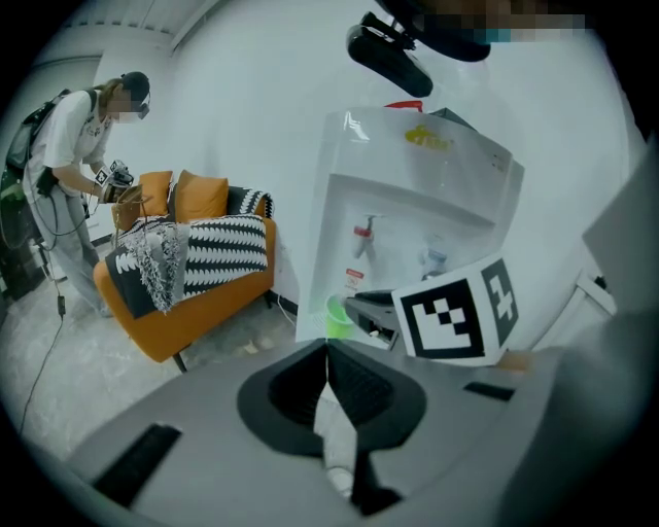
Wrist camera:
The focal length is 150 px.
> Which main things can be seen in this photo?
A person, a sofa with cushions and a patterned throw, a white shelf unit with bottles, a green cup, a black-and-white marker, gripper jaws
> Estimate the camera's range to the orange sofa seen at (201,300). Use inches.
17.3 inches
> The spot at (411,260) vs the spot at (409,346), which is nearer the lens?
the spot at (409,346)
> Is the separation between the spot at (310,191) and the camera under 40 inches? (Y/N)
Y
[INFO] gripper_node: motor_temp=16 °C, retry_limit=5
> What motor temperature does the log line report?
The log line reports a motor temperature of 16 °C.
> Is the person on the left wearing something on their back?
Yes, a backpack
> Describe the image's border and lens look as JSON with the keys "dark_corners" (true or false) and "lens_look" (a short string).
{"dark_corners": true, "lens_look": "wide-angle fisheye"}
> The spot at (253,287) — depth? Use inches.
27.7 inches
